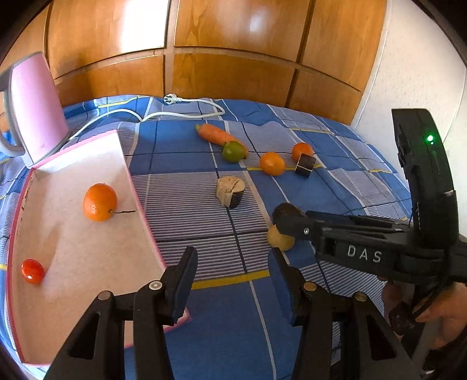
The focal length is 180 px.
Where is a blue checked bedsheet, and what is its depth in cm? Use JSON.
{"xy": [237, 335], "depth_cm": 11.4}
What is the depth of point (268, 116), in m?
0.39
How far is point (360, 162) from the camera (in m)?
0.36
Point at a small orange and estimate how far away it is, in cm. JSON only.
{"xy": [99, 202], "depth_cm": 14.0}
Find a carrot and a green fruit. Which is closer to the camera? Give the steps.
Carrot: at (208, 132), depth ≈ 28.5 cm
Green fruit: at (232, 150), depth ≈ 25.3 cm
Depths: 25.3 < 28.5
Closer: green fruit
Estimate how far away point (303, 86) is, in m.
0.47
